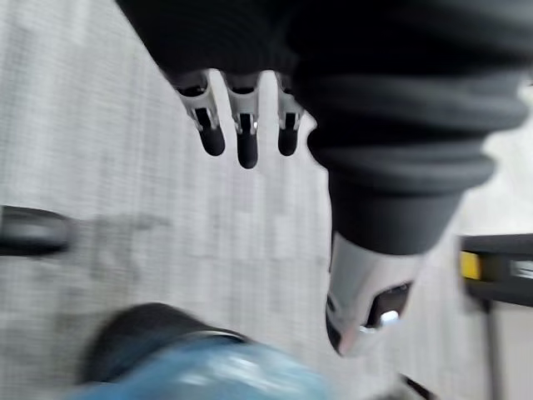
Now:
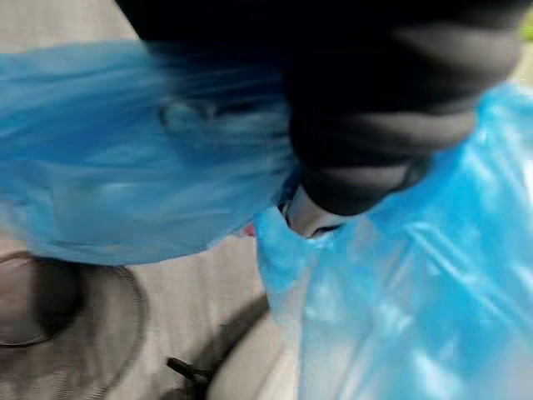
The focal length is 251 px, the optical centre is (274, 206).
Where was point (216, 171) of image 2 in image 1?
out of view
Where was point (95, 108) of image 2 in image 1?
out of view
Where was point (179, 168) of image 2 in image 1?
out of view
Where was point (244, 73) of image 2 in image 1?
moved
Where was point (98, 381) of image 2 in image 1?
out of view
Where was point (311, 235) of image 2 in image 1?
on the gripper
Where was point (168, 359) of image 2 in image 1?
out of view
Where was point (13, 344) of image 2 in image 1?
out of view
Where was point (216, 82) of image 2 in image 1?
moved
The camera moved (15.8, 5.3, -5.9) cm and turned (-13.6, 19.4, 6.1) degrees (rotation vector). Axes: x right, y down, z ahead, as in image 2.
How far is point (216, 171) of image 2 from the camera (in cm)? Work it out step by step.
Match in image 1: out of view, so can't triangulate
Depth by eye ≈ 8.8 cm
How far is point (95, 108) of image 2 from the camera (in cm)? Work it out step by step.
Match in image 1: out of view, so can't triangulate
Depth by eye ≈ 7.2 cm
